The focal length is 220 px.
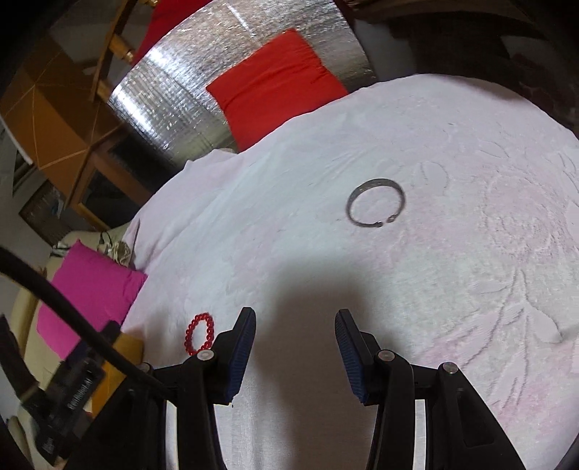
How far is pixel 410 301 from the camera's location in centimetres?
14.6

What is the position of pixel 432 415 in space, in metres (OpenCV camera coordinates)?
(0.050, 0.058, 0.052)

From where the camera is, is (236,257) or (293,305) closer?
(293,305)

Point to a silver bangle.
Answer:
[375,203]

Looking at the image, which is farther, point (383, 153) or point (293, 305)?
point (383, 153)

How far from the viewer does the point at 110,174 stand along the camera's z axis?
2.110 feet

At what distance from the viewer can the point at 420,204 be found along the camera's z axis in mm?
184

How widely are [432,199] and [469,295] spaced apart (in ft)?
0.331

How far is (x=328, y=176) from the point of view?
0.277 meters

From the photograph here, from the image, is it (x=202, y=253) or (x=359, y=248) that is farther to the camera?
(x=202, y=253)

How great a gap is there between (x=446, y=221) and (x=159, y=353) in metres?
0.411

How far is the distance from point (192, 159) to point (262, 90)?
495mm

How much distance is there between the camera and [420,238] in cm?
16.7

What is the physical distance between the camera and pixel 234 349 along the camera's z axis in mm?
83

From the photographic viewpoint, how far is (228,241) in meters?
0.327

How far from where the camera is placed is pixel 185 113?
0.714 meters

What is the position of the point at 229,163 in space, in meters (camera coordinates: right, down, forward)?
(-0.161, -0.230, 0.518)

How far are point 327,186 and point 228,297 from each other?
184 mm
